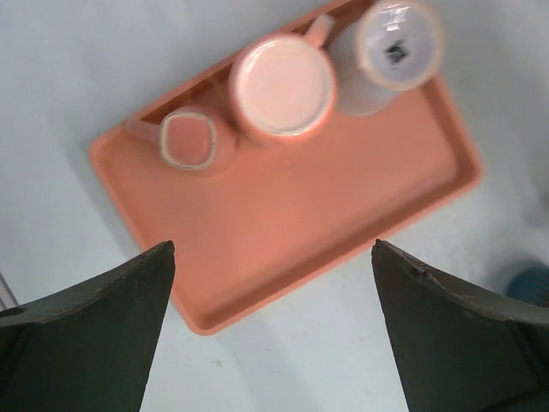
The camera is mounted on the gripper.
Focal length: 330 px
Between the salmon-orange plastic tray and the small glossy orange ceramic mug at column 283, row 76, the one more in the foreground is the small glossy orange ceramic mug.
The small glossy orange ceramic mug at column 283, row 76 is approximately 3in in width.
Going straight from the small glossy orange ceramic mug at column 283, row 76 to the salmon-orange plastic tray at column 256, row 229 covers 6in.
